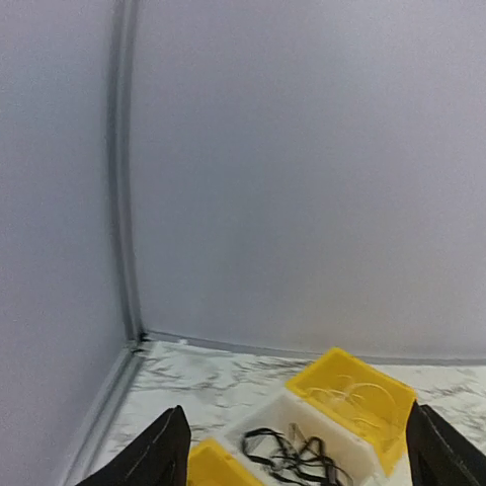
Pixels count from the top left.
Input: Could you tell me how far to the left or right the yellow bin @ <359, 397> is from the fingers? Use inches.
Output: For the yellow bin @ <359, 397>: 3.8 in right.
Input: How much farther forward along the gripper's axis is the yellow bin @ <359, 397> than the fingertips? Use inches.
Output: The yellow bin @ <359, 397> is 11.1 in ahead.
